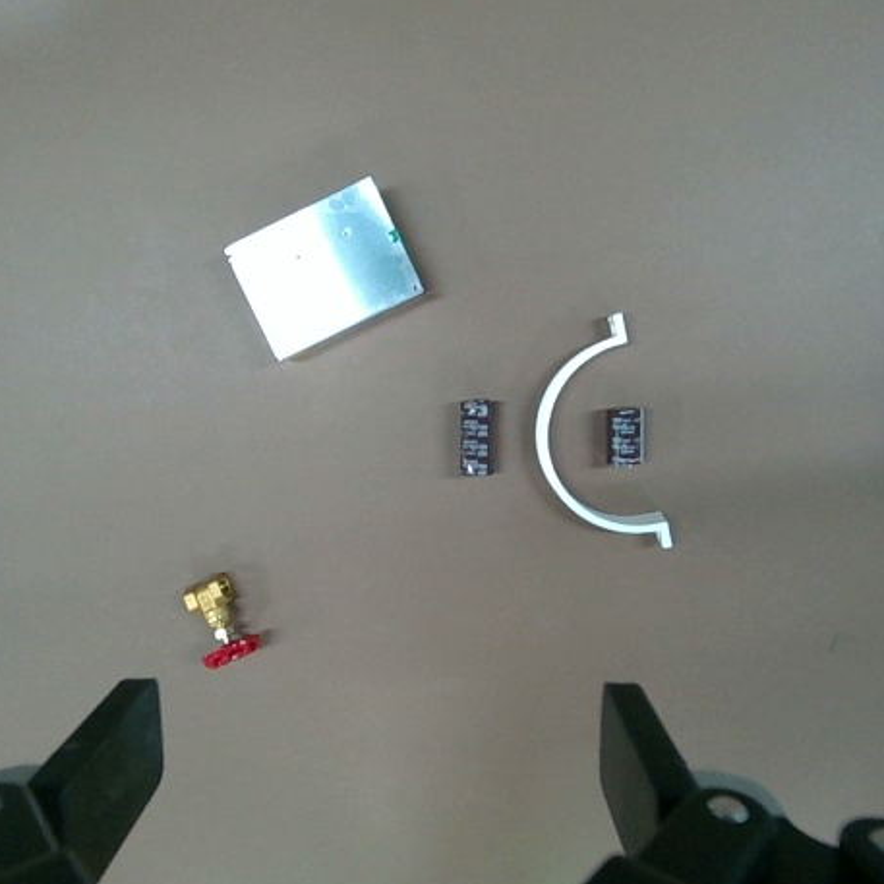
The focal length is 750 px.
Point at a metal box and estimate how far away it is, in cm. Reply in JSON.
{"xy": [329, 267], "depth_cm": 59.5}
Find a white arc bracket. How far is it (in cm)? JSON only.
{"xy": [650, 521], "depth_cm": 63.2}
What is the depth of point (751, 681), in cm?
66.4
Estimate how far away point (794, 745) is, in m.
0.67
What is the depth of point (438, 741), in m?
0.68
